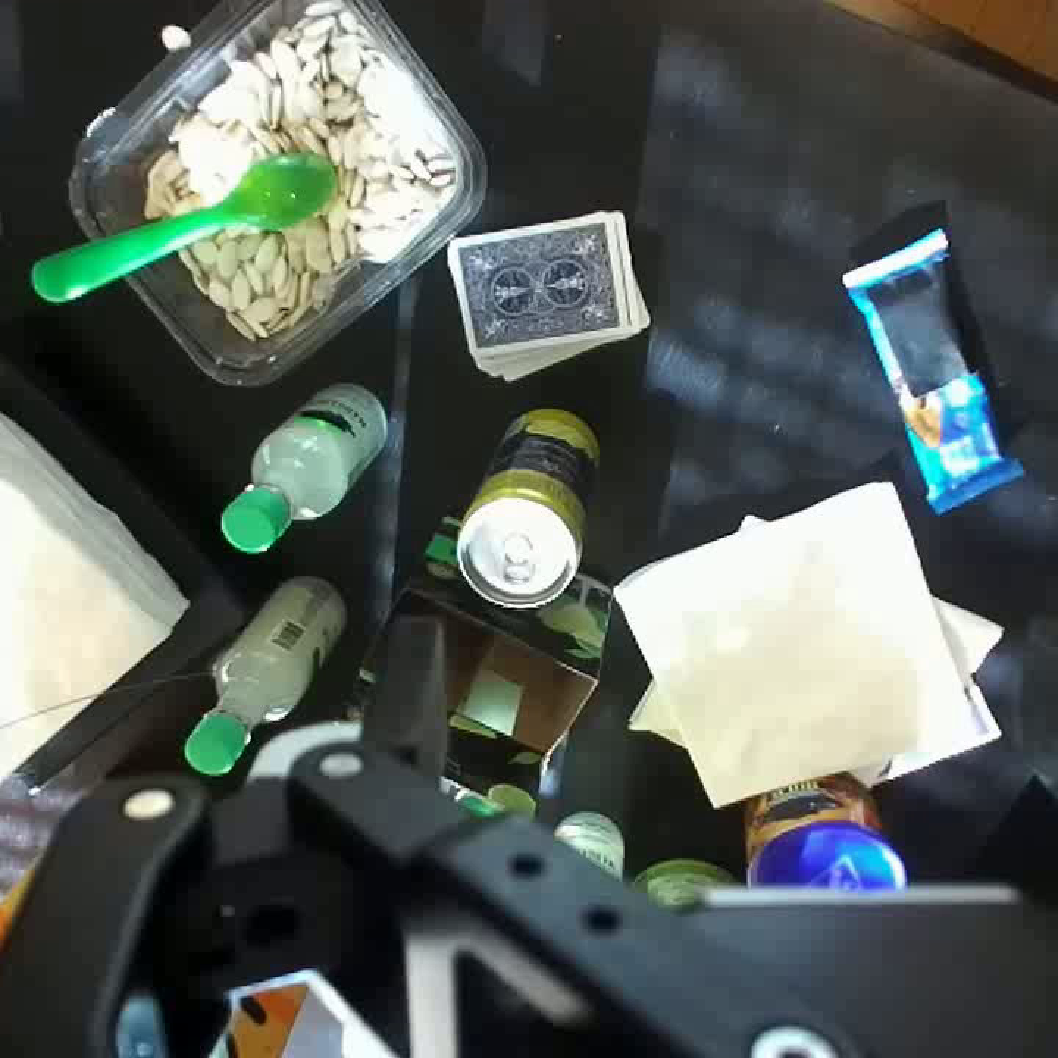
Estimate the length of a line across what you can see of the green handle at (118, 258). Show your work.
Physical span ≈ 9.8 cm
Opposite edges: (33, 286), (230, 223)
Span in pixels = √((230 - 33)² + (286 - 223)²) = 207 px
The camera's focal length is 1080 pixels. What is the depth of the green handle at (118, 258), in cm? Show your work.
Depth = focal length × physical span / span in pixels = 1080 × 9.8 / 207 = 51.1 cm
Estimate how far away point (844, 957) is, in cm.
9.0
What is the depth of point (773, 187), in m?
0.561
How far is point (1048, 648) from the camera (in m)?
0.153
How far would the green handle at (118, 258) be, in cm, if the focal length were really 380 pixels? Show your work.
Depth = focal length × physical span / span in pixels = 380 × 9.8 / 207 = 18.0 cm
